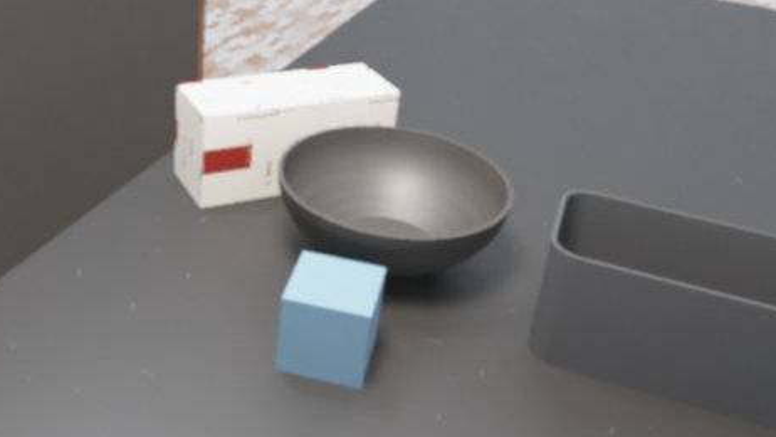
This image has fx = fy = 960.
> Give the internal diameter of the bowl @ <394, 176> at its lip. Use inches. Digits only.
4.9
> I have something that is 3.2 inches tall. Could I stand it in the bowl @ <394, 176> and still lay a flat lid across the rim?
No.
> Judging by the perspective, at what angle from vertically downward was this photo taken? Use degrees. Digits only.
60
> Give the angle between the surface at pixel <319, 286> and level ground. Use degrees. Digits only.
0
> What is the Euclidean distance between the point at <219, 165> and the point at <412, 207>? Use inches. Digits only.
4.7
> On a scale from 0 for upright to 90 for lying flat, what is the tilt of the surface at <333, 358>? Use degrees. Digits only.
0
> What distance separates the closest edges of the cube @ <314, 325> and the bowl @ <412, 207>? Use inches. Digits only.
0.7
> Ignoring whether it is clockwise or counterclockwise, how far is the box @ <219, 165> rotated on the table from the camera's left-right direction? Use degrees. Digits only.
31
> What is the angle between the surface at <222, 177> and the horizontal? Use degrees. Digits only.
90
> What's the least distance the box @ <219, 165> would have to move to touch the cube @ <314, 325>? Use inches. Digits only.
4.6
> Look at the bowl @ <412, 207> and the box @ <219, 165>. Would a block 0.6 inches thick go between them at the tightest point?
No.
